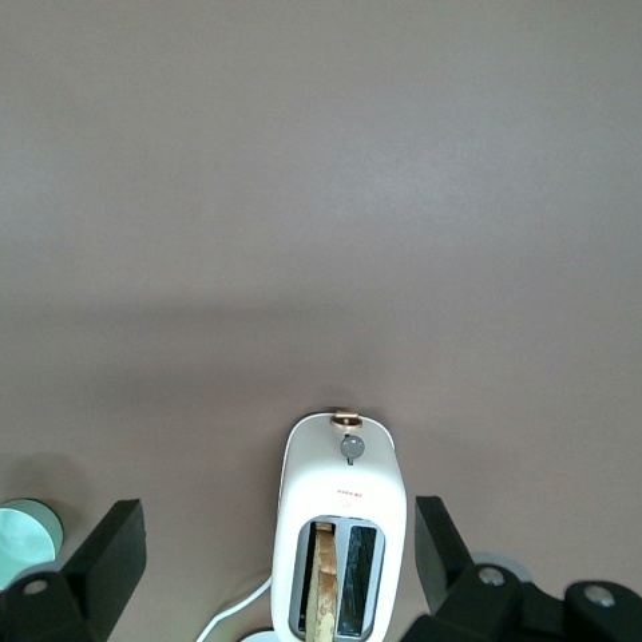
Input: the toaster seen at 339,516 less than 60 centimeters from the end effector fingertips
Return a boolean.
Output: true
